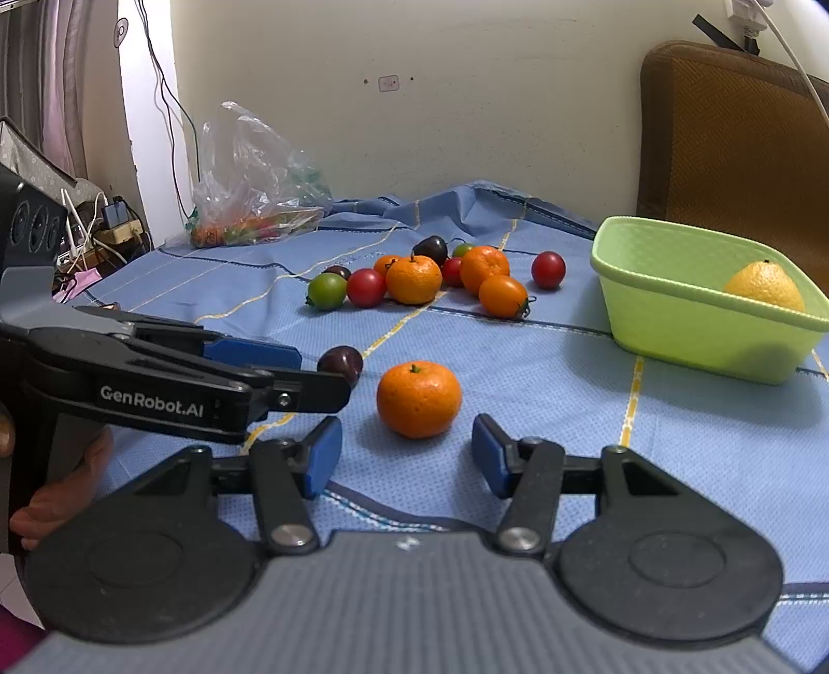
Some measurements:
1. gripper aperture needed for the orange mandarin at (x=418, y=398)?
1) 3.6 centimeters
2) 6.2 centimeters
1
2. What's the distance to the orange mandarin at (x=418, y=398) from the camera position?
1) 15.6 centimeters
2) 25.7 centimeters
1
